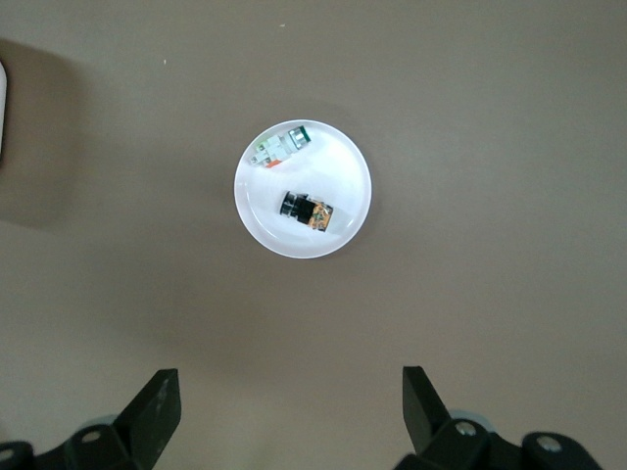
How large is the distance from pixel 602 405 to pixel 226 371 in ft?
1.80

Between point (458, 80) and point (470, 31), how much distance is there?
0.06 meters

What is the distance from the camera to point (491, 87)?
0.48 metres

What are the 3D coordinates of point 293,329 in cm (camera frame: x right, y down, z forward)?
(-3.3, 13.8, 56.2)

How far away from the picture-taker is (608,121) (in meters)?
0.47

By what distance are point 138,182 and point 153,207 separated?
4.1 cm

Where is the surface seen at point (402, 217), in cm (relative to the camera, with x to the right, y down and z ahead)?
(11.8, -2.5, 51.7)

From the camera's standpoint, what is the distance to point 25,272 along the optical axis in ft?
1.95

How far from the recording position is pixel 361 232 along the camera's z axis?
0.53 m

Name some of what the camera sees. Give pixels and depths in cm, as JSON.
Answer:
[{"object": "switch", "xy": [307, 211], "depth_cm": 50.4}]

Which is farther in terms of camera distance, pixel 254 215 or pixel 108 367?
pixel 108 367

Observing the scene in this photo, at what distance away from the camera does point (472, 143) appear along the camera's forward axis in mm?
491

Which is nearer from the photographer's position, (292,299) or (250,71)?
(250,71)

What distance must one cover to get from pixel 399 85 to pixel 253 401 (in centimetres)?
50.9

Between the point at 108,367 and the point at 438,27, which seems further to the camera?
the point at 108,367

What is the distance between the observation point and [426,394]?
12.4cm

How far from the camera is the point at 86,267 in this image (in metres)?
0.58

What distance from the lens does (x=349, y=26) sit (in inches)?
18.96
